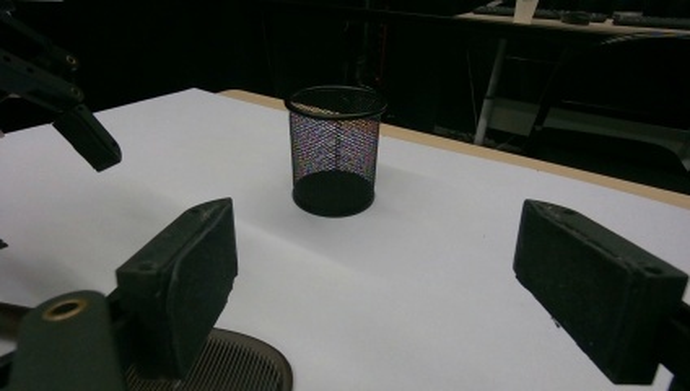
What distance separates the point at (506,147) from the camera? 196.0cm
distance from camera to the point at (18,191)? 34.4cm
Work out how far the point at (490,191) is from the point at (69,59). 37.4cm
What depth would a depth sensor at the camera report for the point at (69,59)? 22.1cm
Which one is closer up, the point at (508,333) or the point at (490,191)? The point at (508,333)
